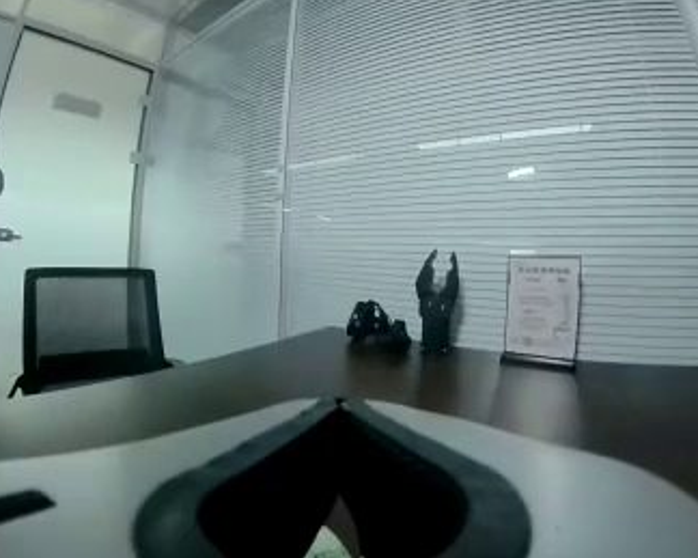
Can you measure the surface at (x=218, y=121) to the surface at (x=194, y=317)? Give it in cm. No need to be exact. roughly 94 cm
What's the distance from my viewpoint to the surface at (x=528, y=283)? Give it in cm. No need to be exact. Its depth is about 66 cm.
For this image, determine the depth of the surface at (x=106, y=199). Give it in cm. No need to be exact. 166 cm from the camera.
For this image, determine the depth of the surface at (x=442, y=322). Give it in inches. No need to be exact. Maybe 29 in.
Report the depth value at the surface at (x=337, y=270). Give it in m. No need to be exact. It's about 1.01 m away.
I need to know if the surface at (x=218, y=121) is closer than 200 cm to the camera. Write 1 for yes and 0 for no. 1
